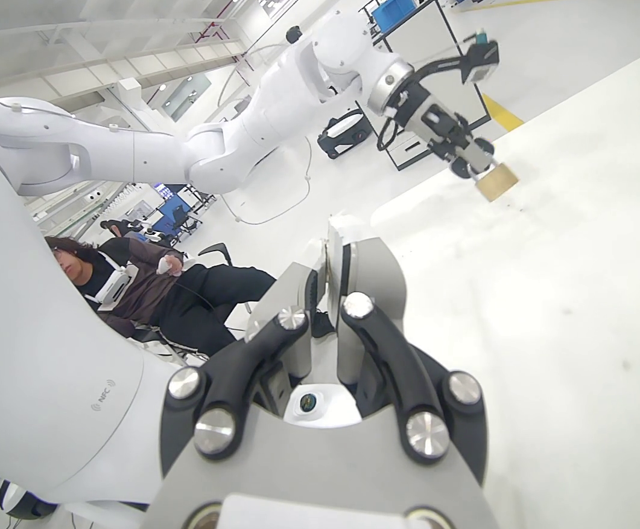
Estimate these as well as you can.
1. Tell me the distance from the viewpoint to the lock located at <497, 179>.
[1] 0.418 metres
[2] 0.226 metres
[1]
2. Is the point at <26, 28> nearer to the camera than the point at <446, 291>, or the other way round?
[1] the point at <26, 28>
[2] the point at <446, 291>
[2]
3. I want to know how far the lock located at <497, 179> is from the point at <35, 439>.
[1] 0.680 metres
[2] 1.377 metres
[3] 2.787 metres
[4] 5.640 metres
[1]
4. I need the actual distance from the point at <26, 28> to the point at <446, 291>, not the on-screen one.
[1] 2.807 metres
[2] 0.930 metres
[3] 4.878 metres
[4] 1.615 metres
[3]
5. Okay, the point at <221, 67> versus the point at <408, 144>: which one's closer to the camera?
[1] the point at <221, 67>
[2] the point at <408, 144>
[2]
